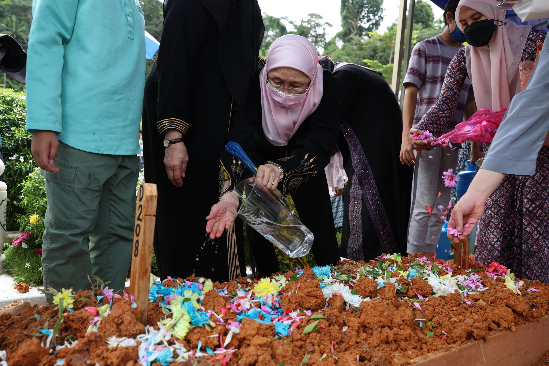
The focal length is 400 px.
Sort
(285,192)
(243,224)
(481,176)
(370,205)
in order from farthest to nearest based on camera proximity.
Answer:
(370,205)
(243,224)
(285,192)
(481,176)

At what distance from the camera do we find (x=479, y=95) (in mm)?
1825

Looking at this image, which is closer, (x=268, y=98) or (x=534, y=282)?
(x=534, y=282)

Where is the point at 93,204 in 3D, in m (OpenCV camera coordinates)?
(-0.70, 0.08, 1.53)

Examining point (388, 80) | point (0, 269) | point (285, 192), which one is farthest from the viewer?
point (388, 80)

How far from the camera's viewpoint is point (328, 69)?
2320 mm

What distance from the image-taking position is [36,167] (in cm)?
388

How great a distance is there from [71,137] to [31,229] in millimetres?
1912

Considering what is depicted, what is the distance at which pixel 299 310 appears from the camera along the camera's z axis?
3.51ft

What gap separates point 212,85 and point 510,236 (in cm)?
143

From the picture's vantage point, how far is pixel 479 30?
68.6 inches

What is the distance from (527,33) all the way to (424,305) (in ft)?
4.20

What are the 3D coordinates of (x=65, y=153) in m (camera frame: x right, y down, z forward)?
(-0.78, -0.11, 1.48)

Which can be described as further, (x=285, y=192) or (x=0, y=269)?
(x=0, y=269)

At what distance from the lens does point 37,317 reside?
92 cm

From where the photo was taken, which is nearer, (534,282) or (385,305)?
(385,305)

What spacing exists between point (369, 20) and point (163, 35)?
99.6ft

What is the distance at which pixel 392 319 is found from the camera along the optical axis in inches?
40.1

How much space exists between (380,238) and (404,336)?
4.64 feet

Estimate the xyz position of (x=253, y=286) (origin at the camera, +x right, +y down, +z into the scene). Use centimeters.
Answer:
(-7, 33, 125)

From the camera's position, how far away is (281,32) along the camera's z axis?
92.1 ft

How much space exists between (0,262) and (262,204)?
92.7 inches

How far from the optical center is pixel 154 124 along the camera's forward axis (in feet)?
5.88
